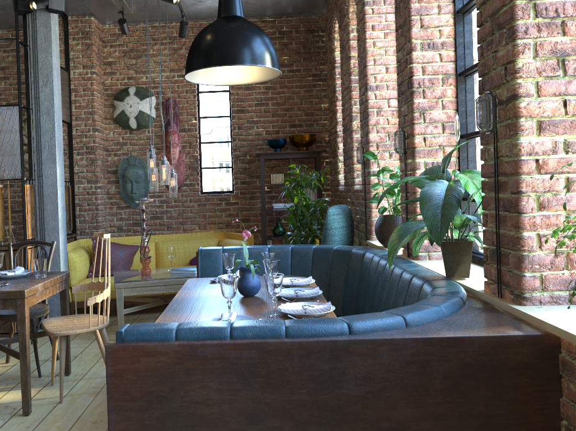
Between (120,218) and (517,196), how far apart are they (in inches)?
212

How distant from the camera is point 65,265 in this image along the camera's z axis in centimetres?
518

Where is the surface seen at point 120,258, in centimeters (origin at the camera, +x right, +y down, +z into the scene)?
(-179, 46, 580)

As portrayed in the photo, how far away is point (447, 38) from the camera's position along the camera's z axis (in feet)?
10.3

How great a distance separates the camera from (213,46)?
2709 millimetres

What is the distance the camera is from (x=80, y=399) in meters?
3.32

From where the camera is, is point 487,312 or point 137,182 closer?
point 487,312

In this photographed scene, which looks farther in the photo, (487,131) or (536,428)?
(487,131)

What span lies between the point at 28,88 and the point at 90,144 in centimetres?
126

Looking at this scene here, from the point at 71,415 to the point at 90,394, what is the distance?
12.2 inches

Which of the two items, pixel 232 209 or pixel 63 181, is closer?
pixel 63 181

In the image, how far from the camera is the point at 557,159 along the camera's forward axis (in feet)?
6.36

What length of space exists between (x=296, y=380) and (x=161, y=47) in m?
5.64

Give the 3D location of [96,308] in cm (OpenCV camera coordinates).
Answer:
(-212, 103, 600)

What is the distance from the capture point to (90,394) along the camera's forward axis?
341cm

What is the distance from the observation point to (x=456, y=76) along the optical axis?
3135mm

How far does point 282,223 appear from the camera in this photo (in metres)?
6.67

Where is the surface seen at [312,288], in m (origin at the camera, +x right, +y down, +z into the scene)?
(0.14, 0.42, 3.27)

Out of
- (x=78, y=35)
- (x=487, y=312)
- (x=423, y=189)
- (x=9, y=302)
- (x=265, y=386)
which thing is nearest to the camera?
(x=265, y=386)

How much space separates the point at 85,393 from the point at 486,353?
8.58 ft

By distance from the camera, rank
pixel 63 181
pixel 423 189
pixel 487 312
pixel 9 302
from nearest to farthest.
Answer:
pixel 487 312 → pixel 423 189 → pixel 9 302 → pixel 63 181

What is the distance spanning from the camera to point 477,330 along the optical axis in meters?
1.77

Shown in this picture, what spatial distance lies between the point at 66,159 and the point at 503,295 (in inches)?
209
